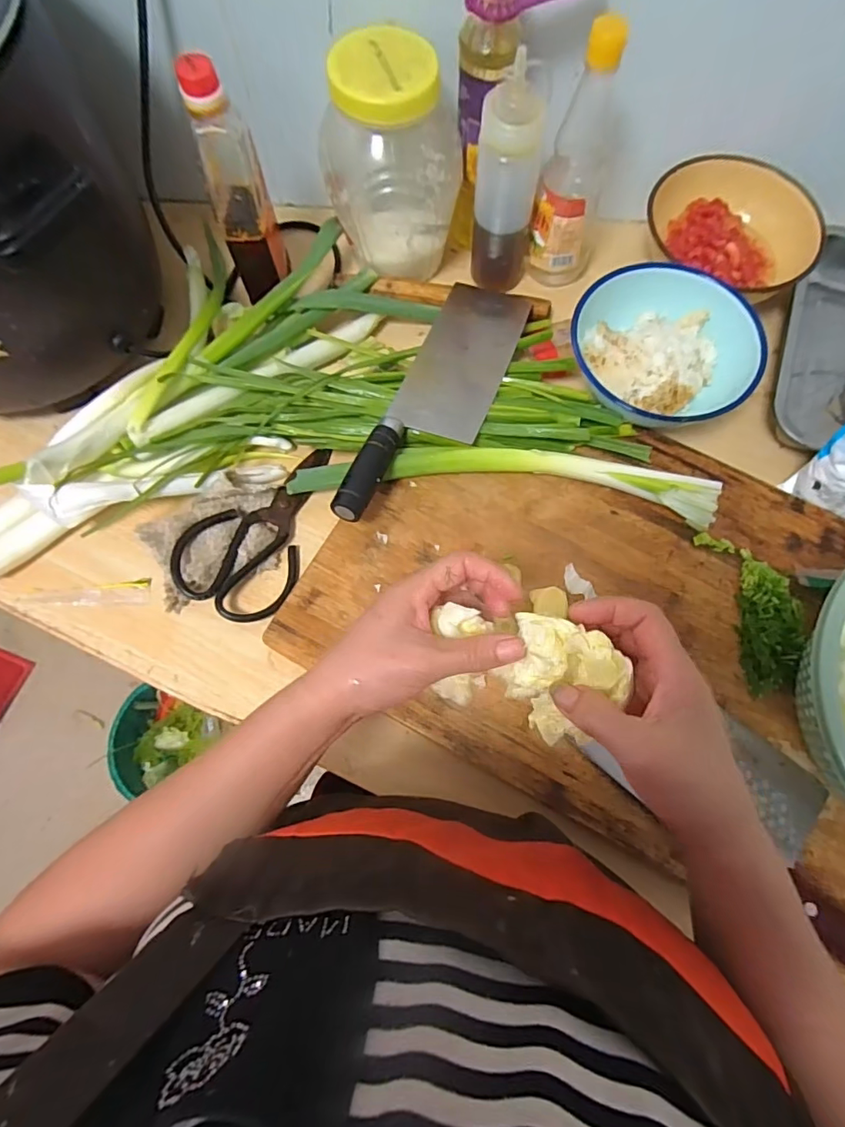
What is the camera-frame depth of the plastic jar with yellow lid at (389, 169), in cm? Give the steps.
Opposite edges: (391, 24), (389, 276)
Physical span across the line of sight ≈ 24.3 cm
Span in the image = √((391 − 389)² + (276 − 24)²) = 252 px
Focal length ≈ 500 px
Depth = focal length × physical span / span in the image = 500 × 24.3 / 252 = 48.2 cm
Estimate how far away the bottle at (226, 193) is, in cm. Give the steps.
Opposite edges: (196, 52), (268, 292)
Physical span across the line of sight ≈ 22.9 cm
Span in the image = √((268 − 196)² + (292 − 52)²) = 251 px
Depth = focal length × physical span / span in the image = 500 × 22.9 / 251 = 45.6 cm
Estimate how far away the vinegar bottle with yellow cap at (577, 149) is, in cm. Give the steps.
Opposite edges: (602, 13), (553, 287)
Physical span across the line of sight ≈ 27.4 cm
Span in the image = √((602 − 553)² + (287 − 13)²) = 278 px
Depth = focal length × physical span / span in the image = 500 × 27.4 / 278 = 49.3 cm
